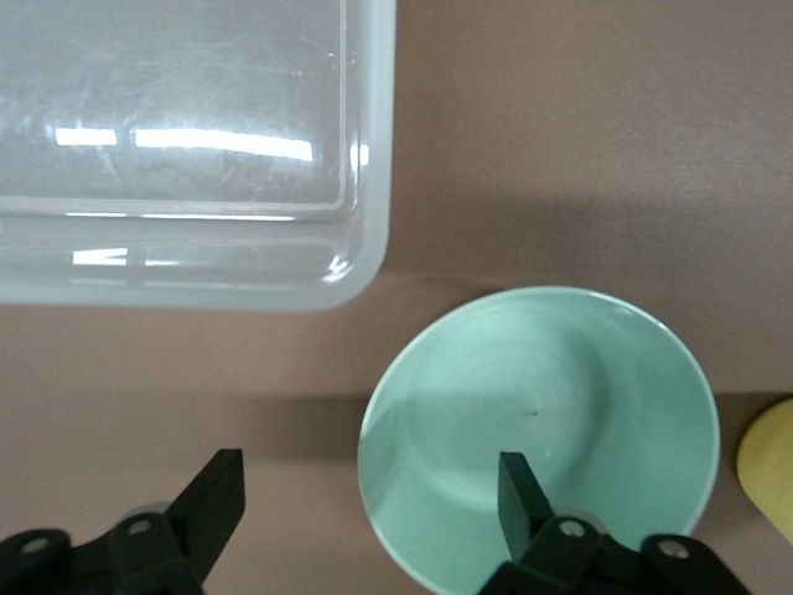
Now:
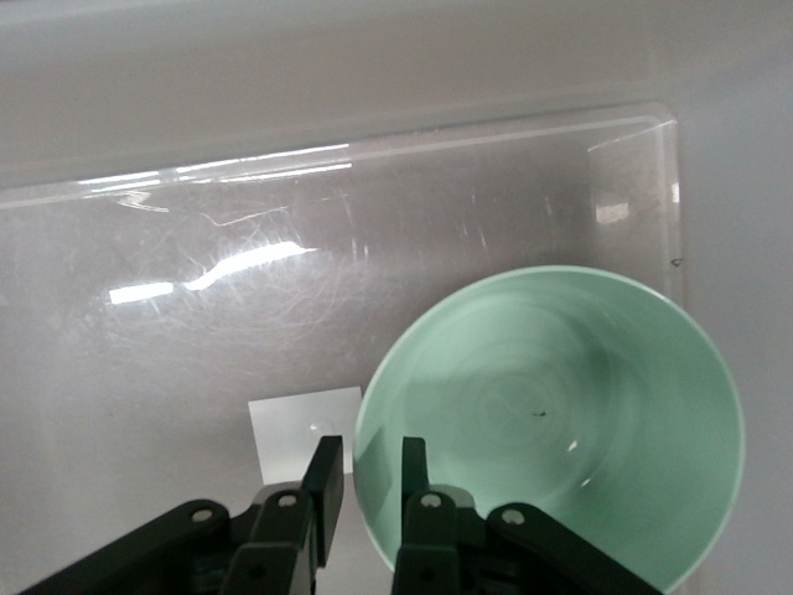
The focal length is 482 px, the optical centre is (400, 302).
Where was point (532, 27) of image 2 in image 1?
out of view
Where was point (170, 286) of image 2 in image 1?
out of view
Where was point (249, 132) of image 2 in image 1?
out of view
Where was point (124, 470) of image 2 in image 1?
out of view
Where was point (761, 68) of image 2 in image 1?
out of view
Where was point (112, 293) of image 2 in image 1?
out of view
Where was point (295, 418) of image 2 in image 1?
out of view
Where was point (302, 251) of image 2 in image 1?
out of view
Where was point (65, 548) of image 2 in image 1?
out of view
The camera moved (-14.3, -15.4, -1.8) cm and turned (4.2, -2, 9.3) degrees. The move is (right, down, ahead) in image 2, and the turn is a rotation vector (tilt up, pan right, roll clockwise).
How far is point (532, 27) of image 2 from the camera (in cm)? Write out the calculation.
In image 1: out of view, so can't triangulate
Estimated depth ≈ 16.6 cm
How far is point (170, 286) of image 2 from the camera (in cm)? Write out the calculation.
In image 1: out of view, so can't triangulate
Estimated depth ≈ 17.9 cm
